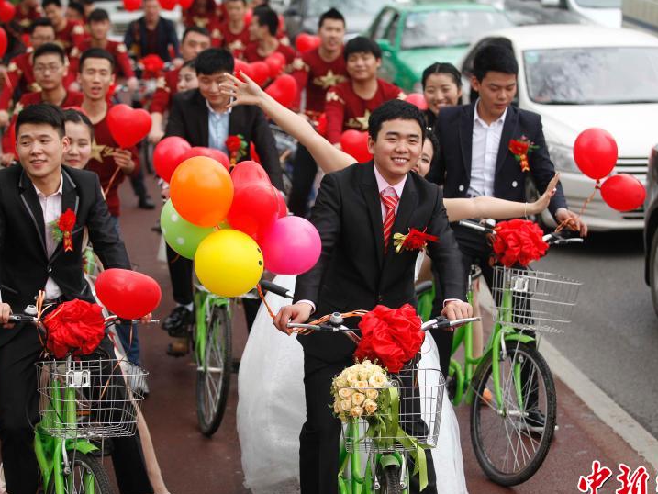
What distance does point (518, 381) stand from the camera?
590cm

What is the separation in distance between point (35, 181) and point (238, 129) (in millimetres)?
2353

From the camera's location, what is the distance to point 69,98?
8418mm

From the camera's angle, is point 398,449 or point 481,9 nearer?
point 398,449

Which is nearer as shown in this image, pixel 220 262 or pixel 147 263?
pixel 220 262

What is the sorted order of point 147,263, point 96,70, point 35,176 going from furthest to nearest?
point 147,263
point 96,70
point 35,176

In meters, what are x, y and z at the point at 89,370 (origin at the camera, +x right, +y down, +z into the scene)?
(-0.95, 0.49, 4.56)

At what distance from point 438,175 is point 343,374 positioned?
2754 mm

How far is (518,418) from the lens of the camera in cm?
591

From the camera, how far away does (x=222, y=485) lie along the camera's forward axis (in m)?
5.95

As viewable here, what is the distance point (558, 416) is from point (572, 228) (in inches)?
58.2

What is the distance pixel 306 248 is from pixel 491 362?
6.37 ft

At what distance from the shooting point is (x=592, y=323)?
339 inches

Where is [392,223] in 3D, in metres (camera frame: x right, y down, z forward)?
(0.27, -0.10, 4.94)

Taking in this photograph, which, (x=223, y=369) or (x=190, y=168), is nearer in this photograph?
(x=190, y=168)

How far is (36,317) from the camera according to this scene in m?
4.57

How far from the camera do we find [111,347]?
5220mm

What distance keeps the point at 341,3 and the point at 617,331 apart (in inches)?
497

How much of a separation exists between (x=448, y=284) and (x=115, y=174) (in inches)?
127

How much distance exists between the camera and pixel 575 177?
10380mm

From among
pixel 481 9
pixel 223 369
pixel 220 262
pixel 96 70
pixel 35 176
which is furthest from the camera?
pixel 481 9

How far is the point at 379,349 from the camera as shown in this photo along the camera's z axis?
13.4 ft

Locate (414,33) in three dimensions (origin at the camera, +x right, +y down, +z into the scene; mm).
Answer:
(1100, -2750, 15001)
